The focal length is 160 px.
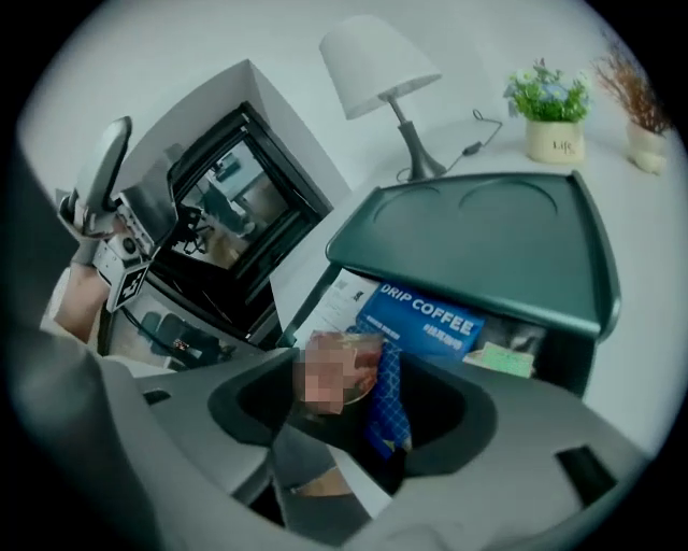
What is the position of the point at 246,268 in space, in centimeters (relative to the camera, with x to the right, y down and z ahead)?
(-83.0, -3.3, 121.6)

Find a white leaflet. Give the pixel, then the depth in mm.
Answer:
[335, 304], 169 mm

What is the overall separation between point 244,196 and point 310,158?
3.294 feet

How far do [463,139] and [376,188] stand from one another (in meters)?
0.436

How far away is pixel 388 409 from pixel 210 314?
0.981m

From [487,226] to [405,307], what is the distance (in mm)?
90

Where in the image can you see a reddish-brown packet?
(360, 350)

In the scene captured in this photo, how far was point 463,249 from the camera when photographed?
0.323 ft

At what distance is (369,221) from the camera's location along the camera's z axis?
0.641ft

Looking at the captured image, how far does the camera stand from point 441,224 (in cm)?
12.4

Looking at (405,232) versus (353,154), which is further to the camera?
(353,154)

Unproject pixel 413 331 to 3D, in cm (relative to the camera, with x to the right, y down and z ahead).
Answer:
(5.1, 4.6, 11.5)

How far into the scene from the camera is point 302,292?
32.2 cm

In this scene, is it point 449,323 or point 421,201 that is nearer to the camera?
point 449,323

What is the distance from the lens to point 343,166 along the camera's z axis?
19.64 inches

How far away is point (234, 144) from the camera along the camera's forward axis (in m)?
0.515

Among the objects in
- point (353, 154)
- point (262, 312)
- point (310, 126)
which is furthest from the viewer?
point (262, 312)

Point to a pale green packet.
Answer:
(501,362)

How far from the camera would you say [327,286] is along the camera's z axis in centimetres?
19.3

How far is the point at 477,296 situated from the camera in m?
0.077
